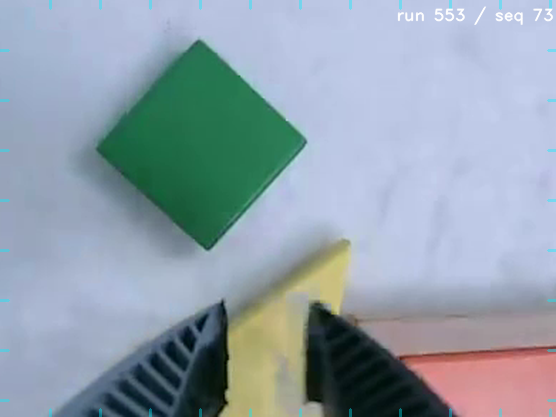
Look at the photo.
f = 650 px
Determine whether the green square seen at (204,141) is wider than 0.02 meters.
yes
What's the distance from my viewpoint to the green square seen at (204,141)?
About 0.146 meters from the camera.
